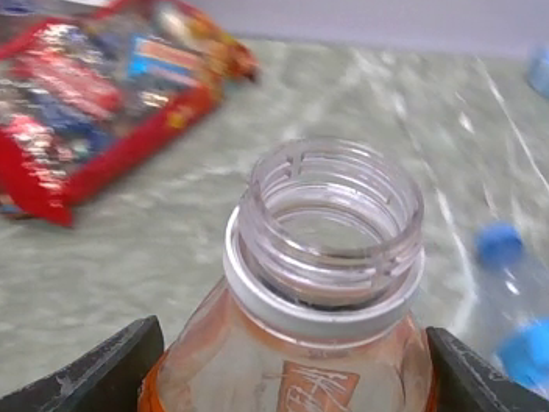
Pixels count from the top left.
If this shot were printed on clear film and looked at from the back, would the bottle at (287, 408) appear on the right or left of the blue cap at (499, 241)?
right

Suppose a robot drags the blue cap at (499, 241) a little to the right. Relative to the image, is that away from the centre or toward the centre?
away from the centre

